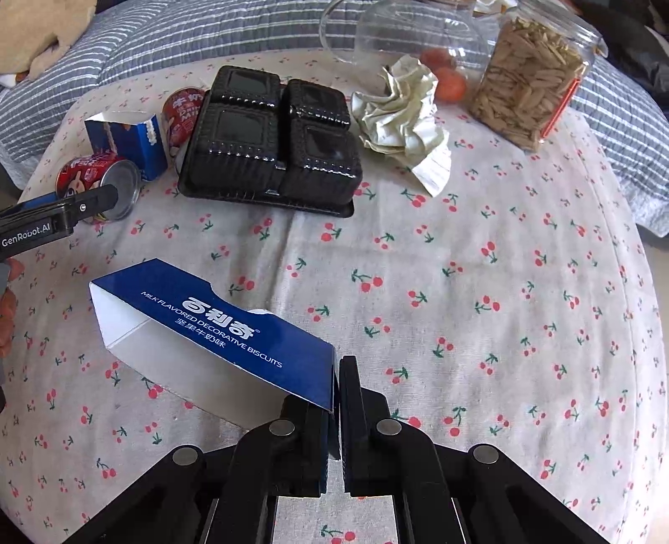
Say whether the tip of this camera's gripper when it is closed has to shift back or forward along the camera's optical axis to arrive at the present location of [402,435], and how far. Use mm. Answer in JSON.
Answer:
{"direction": "back", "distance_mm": 56}

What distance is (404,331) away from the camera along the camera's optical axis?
175 millimetres

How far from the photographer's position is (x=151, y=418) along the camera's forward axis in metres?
0.154

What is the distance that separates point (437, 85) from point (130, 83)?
409 millimetres

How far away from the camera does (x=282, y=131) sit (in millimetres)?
177

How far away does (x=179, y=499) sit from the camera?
49mm

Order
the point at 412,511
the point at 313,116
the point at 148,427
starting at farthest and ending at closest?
the point at 313,116, the point at 148,427, the point at 412,511

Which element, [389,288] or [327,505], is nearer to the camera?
[327,505]

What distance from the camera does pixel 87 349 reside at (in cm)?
16.9

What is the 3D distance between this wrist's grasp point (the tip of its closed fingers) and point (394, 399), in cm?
5.3

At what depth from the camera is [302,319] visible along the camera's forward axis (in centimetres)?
17.7

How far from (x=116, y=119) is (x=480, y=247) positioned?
0.992ft

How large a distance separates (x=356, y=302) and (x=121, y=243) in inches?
7.50

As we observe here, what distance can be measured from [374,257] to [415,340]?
0.058 metres

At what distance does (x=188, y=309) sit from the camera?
101 mm

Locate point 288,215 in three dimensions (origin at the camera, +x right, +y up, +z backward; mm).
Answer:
(-32, 45, -205)

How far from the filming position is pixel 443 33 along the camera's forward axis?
7.71 inches

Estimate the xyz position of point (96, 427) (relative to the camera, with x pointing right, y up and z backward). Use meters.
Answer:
(-0.166, -0.101, -0.147)

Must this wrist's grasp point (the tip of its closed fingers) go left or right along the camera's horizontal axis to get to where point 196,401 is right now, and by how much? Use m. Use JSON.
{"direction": "left", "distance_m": 0.059}

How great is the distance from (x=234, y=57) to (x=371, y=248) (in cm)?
31.8

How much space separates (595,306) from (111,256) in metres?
0.394

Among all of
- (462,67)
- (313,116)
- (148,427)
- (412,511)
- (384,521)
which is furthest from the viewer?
(462,67)

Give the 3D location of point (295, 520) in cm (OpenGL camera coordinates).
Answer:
(-2.2, -13.1, -13.0)

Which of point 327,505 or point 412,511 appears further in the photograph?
point 327,505

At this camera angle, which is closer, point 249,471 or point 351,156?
point 249,471

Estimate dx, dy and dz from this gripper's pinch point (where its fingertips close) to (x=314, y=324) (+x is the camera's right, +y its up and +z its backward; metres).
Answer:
(-0.013, 0.012, -0.046)

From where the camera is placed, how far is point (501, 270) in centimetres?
19.2
